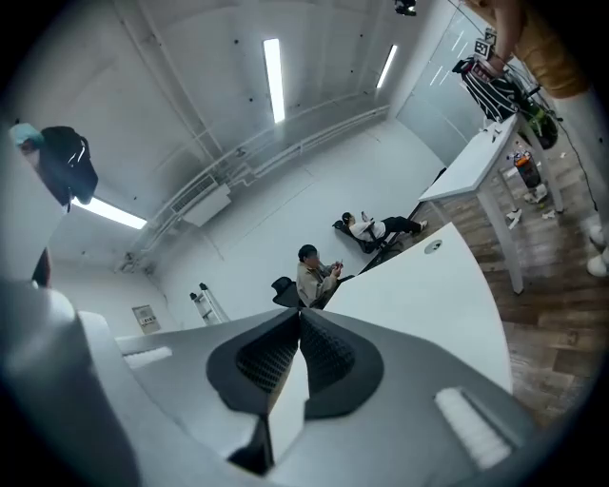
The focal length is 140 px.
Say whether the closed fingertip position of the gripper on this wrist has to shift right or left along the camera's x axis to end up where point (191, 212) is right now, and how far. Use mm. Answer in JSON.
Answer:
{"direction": "left", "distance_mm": 1763}

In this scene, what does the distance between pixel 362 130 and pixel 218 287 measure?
499.9 centimetres

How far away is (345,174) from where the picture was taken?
9.364ft

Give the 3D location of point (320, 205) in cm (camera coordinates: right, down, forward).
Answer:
(36.6, -61.6, 269.5)

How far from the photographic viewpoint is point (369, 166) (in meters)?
2.905

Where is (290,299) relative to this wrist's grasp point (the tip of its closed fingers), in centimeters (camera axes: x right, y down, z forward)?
(-10.9, 63.2, 142.7)

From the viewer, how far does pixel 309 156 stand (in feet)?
9.674

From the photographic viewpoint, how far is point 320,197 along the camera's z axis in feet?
8.970

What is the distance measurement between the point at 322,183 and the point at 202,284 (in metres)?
3.008

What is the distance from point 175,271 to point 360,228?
11.696 ft

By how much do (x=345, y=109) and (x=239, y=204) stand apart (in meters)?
3.580

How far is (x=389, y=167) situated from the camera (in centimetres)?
290.3

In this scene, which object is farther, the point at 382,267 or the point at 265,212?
the point at 265,212

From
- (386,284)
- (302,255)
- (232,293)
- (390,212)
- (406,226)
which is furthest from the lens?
(390,212)

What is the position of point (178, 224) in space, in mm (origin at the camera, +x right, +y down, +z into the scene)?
(-2571, -275, 2474)

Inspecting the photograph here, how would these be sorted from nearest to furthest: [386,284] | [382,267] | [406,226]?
[386,284] → [382,267] → [406,226]

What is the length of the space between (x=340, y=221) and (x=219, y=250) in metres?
2.313

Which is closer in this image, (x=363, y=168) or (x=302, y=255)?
(x=302, y=255)

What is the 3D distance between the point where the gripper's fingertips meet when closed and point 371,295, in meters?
0.439

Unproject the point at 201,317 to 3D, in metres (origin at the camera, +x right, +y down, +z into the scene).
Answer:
(-1.754, 1.396, 2.042)

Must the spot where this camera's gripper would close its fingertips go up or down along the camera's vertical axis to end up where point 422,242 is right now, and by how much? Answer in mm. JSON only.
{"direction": "up", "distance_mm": 39}

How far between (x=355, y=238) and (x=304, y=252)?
4.029 feet

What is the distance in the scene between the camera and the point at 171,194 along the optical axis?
1.945 meters

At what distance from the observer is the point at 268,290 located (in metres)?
2.360

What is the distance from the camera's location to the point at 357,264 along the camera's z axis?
97.57 inches

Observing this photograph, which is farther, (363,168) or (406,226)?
(363,168)

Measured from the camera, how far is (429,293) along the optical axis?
24.1 centimetres
